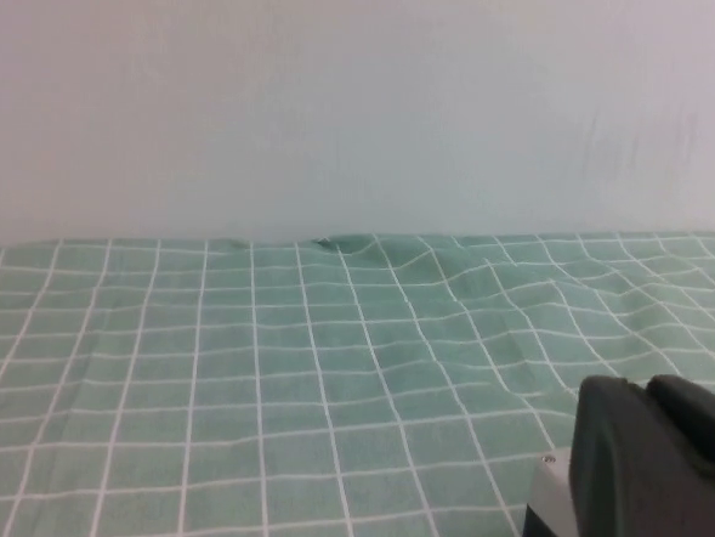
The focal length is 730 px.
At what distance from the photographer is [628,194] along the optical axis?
2.731 ft

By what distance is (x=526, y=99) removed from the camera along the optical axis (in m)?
0.761

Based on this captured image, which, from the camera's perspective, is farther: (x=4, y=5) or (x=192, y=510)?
(x=4, y=5)

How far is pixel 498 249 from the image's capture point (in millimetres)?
793

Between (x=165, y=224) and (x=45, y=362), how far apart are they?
23.0 cm

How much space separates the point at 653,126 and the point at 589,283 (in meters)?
0.201

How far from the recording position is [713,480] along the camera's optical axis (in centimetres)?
8.6

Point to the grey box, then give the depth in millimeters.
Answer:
(544,501), 381 millimeters

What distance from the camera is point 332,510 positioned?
0.436 meters

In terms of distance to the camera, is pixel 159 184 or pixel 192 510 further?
pixel 159 184

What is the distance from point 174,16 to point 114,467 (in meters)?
0.409

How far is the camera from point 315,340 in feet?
2.014

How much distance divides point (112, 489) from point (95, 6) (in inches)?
16.90

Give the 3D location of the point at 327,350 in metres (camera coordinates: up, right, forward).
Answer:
(-0.067, -0.025, 0.600)

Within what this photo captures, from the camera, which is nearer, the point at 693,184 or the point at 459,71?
the point at 459,71

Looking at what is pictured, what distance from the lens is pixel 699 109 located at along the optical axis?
0.797 meters

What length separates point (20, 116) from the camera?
69.4 cm

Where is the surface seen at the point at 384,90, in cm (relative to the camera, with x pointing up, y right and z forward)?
(17.7, 2.6, 73.3)
